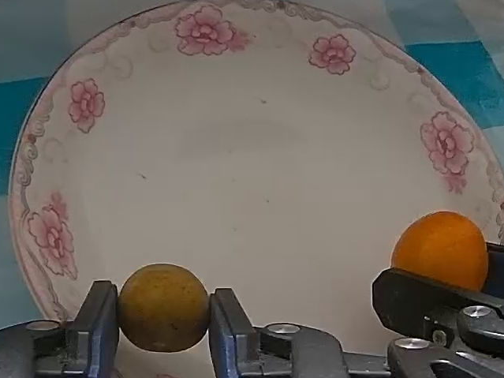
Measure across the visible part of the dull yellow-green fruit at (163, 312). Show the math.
Actual span ≈ 2.3 cm
Opposite edges: (163, 263), (163, 352)
Apparent span = 352 − 263 = 89 px
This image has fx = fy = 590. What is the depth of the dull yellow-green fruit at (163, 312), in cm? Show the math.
Depth = focal length × actual span / apparent span = 590 × 2.3 / 89 = 15.2 cm
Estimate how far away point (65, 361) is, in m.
0.106
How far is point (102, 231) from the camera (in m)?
0.206
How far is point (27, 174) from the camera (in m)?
0.191
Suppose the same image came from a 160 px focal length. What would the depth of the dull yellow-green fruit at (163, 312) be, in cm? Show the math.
Depth = focal length × actual span / apparent span = 160 × 2.3 / 89 = 4.1 cm
